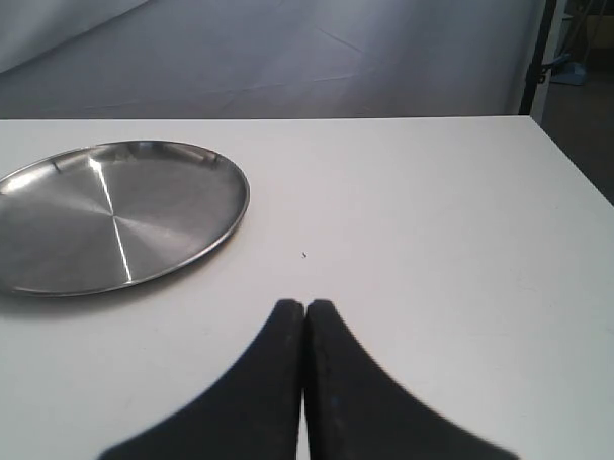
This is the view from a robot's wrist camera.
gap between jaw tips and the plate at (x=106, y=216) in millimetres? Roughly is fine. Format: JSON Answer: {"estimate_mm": 386}
